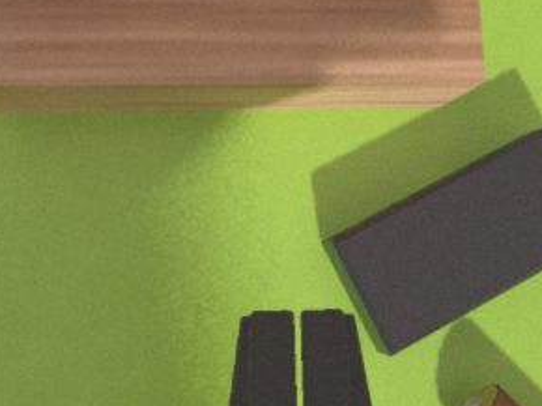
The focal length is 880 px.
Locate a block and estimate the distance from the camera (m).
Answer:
(462, 240), 0.184 m

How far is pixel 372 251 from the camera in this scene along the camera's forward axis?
18.2cm

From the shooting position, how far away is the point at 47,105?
18.0 centimetres

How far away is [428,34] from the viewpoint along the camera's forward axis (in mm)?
171

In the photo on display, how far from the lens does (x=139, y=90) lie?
0.168 meters

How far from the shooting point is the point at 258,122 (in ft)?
0.638

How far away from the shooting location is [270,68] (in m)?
0.166

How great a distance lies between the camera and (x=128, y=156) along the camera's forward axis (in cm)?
19.0

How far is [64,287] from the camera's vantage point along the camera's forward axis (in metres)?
0.186
